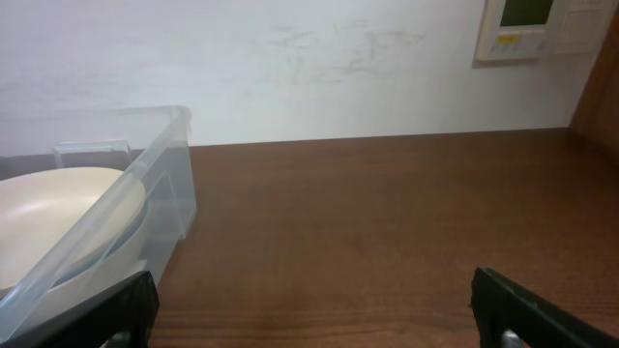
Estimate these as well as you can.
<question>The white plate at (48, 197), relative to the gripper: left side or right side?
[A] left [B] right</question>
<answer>A</answer>
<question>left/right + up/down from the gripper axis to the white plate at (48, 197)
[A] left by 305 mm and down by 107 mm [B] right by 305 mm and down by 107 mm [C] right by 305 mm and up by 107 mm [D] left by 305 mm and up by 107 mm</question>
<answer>A</answer>
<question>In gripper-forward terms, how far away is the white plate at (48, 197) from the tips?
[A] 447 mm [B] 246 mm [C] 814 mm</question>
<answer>B</answer>
